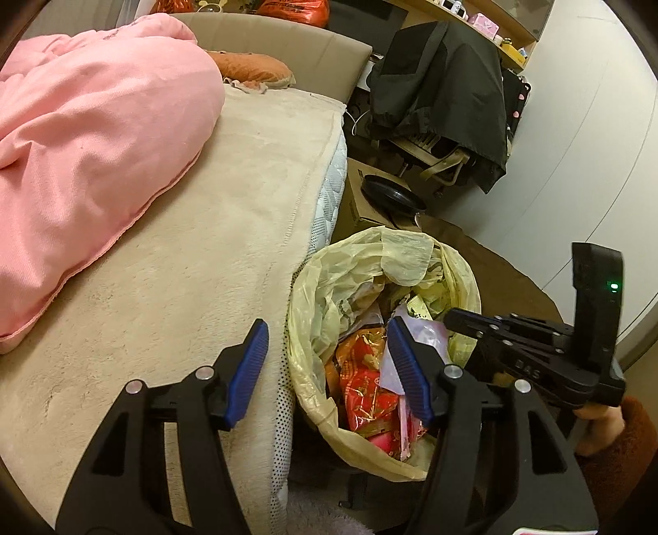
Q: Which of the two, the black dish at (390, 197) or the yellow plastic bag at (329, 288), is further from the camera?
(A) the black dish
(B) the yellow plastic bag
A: (A)
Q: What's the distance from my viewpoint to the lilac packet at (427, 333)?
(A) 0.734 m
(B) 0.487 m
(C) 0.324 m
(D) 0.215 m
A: (D)
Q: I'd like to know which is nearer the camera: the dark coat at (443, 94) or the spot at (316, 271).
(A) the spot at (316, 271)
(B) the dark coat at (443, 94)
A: (A)
